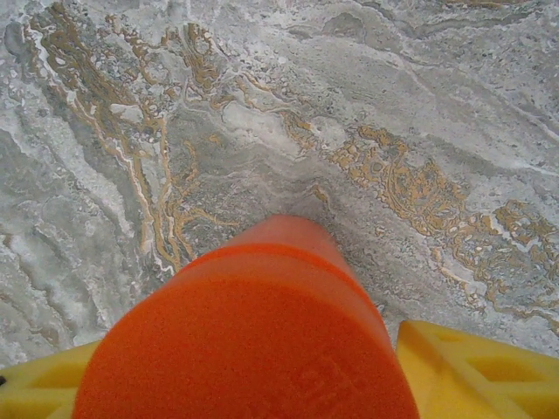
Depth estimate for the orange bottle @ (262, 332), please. 0.044 m.
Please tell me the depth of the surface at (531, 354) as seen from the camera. 0.070 m.
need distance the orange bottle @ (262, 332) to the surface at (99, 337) 0.154 m.
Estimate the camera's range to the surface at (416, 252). 0.150 m.
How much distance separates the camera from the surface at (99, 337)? 0.164 m.
